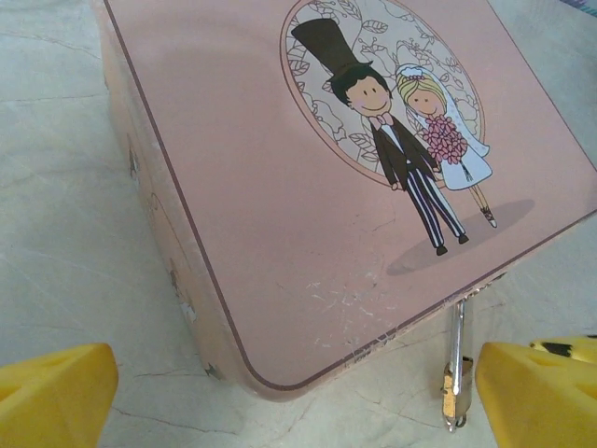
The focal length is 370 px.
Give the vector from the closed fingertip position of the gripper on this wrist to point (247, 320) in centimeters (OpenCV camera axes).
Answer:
(-1.5, -0.6, 2.1)

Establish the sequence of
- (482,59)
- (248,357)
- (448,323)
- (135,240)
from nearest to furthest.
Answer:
(248,357) → (135,240) → (482,59) → (448,323)

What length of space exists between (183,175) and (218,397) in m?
0.116

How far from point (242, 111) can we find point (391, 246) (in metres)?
0.078

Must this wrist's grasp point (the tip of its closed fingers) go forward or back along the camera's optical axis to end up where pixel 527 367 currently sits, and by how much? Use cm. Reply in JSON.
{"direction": "back", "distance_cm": 1.8}

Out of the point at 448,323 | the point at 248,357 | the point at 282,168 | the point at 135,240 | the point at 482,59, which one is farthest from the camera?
the point at 448,323

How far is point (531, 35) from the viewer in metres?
0.444

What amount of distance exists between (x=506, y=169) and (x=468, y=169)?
2.7 cm

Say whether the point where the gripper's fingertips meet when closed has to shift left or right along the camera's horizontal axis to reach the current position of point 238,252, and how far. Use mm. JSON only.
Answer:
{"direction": "left", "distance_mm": 19}

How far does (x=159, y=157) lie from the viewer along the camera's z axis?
122mm

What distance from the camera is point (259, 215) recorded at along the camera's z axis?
128mm

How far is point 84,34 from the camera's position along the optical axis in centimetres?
21.8

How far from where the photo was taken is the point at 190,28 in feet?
0.474

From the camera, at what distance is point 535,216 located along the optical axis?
0.184 meters

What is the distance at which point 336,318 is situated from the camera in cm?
12.4

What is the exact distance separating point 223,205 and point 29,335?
113 mm

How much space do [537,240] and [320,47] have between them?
5.51 inches

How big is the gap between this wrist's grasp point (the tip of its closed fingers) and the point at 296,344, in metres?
0.023

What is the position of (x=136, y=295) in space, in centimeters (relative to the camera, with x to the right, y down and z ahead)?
(-7.8, 3.5, 18.1)

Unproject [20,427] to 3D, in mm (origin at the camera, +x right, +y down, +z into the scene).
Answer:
(-47, 35, 63)

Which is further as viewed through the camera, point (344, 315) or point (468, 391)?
point (468, 391)

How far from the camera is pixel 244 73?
0.147 metres

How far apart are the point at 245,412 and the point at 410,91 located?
0.179 metres

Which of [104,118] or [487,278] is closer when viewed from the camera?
[487,278]

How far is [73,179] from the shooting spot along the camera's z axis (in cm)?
18.8

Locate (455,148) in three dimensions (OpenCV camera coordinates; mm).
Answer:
(80, -37, 179)
